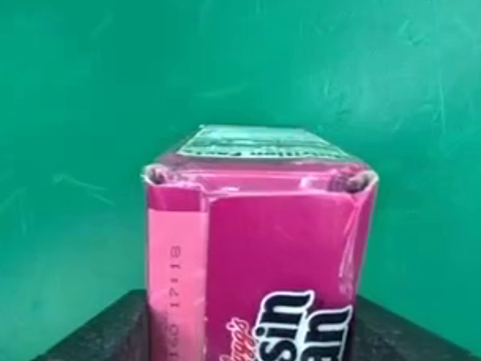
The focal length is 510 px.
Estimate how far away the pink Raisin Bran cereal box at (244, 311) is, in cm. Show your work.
True span ≈ 3.9 cm
Opposite edges: (148, 307), (353, 317)
Span in pixels = √((353 − 148)² + (317 − 307)²) = 205 px
Depth = focal length × true span / span in pixels = 510 × 3.9 / 205 = 9.7 cm
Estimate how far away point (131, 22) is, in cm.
20.5
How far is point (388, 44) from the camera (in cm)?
19.8
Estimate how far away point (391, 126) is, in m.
0.205
